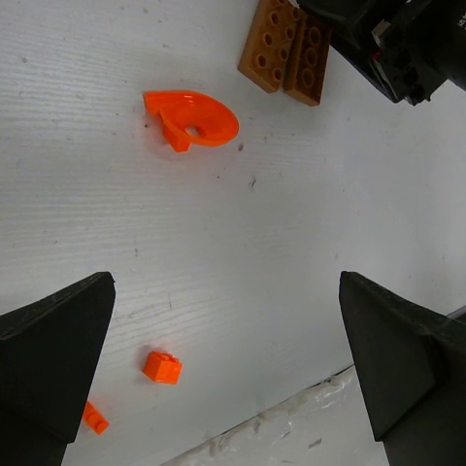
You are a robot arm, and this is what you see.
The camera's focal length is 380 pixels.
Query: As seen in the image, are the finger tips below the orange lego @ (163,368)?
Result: No
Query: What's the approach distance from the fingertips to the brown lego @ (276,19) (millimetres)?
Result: 197 millimetres
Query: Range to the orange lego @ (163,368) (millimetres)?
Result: 224 millimetres
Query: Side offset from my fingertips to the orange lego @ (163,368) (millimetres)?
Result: Left by 39 millimetres
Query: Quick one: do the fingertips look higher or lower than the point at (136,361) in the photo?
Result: Higher
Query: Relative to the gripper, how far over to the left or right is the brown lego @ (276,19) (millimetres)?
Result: Right by 32 millimetres
